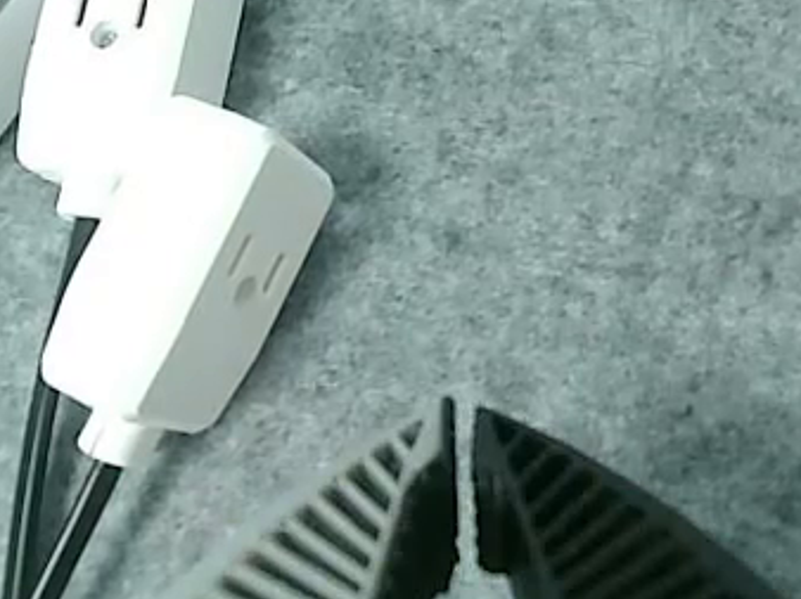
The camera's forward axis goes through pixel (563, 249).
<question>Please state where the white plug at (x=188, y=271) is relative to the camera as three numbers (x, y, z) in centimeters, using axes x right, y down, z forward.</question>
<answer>(-5.6, 0.3, 16.0)</answer>
